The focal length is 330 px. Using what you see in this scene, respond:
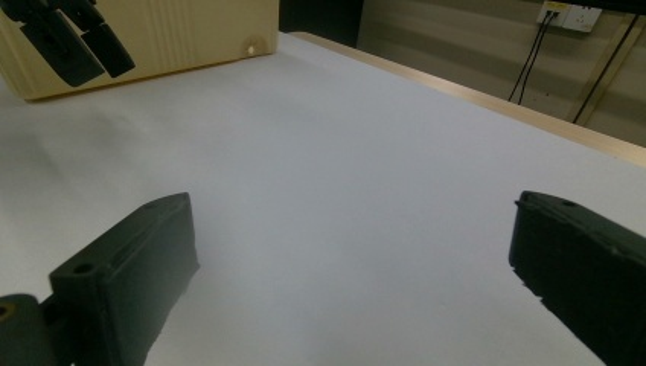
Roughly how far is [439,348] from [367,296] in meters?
0.044

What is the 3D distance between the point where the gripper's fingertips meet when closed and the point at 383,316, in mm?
95

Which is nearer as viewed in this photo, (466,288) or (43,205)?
(466,288)

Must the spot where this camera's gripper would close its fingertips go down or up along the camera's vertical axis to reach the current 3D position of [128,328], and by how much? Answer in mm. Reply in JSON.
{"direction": "down", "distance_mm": 21}

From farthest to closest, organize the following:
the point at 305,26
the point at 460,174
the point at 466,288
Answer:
the point at 305,26 → the point at 460,174 → the point at 466,288

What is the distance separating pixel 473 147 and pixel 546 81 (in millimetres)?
1200

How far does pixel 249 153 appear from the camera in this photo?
0.294m

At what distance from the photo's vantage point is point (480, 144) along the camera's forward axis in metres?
0.328

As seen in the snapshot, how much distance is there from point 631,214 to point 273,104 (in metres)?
0.337

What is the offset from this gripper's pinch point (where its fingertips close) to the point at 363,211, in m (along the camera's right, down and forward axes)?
(0.021, 0.014, 0.130)

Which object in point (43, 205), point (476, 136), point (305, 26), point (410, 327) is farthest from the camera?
point (305, 26)

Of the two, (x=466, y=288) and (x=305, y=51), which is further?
(x=305, y=51)

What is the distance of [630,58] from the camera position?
1.084m

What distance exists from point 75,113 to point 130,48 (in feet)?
0.321

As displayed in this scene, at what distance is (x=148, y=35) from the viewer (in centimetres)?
38.1

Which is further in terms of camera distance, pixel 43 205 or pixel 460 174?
pixel 460 174

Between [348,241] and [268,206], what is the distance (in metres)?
0.064

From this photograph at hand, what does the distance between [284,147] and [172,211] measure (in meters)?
0.231

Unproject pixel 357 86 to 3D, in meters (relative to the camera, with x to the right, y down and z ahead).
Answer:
(0.045, -0.125, 0.428)

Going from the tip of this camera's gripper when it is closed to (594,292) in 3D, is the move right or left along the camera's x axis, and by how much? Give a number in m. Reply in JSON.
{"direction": "right", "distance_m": 0.047}

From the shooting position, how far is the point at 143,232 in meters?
0.068

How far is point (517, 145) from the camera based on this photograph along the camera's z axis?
330mm

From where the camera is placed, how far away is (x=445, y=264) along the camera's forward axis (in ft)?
0.681

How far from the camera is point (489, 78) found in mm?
1334

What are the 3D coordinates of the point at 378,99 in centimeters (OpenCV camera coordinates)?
(6.7, -9.9, 39.8)

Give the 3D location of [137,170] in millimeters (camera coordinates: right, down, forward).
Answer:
(-149, -10, 267)

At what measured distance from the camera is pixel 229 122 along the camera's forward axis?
0.335 m
